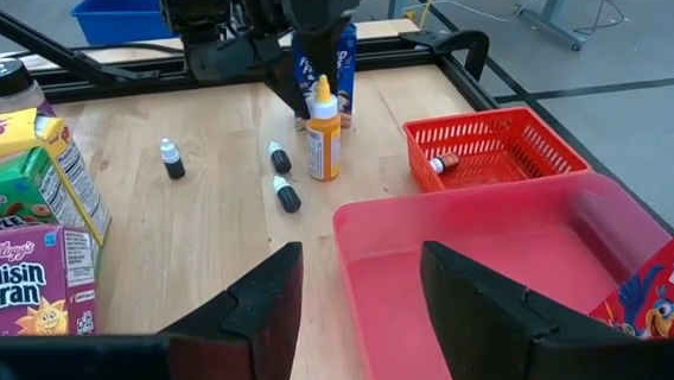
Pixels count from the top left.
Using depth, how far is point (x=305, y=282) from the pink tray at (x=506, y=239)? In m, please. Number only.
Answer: 0.197
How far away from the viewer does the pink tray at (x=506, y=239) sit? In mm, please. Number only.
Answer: 376
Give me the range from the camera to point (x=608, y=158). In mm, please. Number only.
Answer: 1774
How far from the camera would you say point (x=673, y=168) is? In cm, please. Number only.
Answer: 173.3
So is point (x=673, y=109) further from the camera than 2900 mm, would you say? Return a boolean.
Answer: False
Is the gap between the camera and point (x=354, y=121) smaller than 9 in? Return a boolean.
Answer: False
